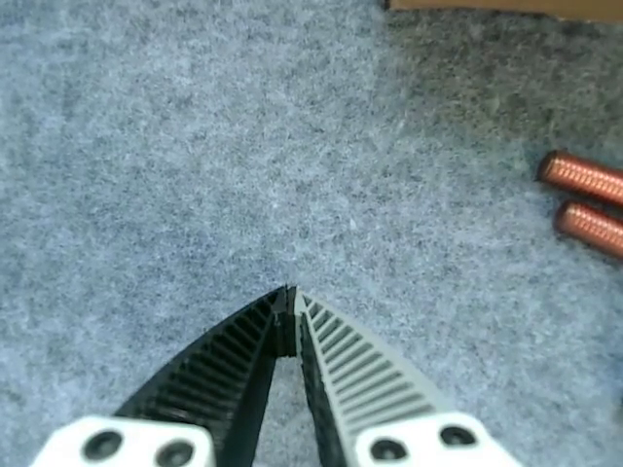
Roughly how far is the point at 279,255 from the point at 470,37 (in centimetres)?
8.4

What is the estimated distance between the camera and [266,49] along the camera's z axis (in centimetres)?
13.0

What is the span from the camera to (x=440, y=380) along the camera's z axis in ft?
0.42

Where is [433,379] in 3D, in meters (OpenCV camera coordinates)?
(0.036, 0.043, 0.128)

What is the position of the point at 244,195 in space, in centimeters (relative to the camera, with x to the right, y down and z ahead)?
(-2.0, -1.1, 13.0)

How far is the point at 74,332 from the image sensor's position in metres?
0.13

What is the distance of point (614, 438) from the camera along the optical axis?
125 mm

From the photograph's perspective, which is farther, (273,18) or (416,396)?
(273,18)

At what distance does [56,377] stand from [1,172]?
0.211 feet

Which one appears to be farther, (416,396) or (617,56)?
(617,56)

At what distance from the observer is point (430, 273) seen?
0.419 ft

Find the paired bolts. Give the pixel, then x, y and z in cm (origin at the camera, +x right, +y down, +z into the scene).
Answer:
[584,179], at (7.4, -1.5, 12.0)

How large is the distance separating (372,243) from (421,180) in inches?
0.91

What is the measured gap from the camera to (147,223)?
13.2cm

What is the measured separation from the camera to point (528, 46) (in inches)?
4.98

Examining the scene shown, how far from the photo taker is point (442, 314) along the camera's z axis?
0.419 ft

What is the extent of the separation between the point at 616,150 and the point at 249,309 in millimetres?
112
